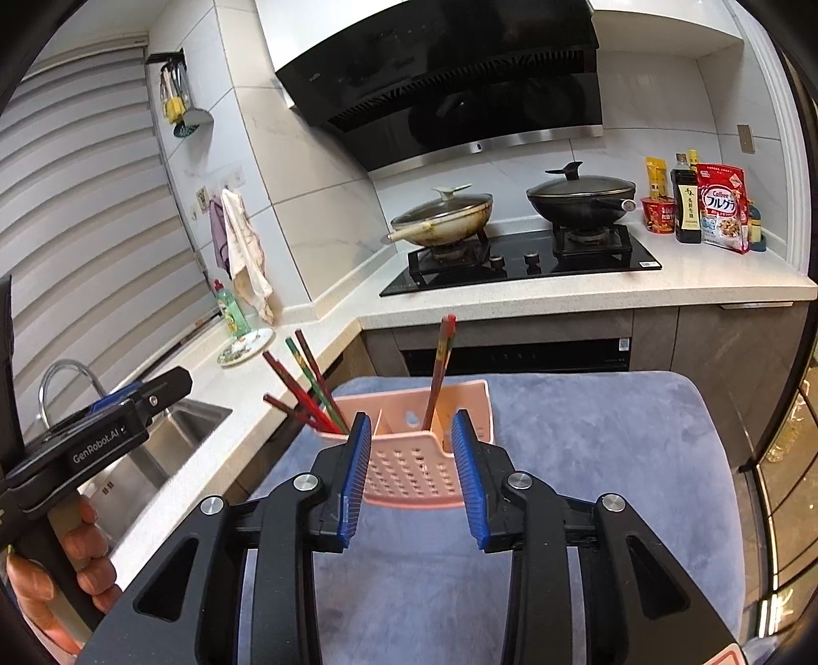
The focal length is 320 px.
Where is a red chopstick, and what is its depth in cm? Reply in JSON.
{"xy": [299, 333], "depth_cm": 35.7}
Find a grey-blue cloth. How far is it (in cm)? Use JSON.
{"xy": [413, 592], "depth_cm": 26.5}
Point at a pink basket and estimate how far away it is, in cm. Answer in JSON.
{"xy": [413, 472], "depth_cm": 32.1}
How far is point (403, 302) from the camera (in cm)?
80.2
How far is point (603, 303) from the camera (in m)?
0.564
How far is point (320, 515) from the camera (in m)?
0.069
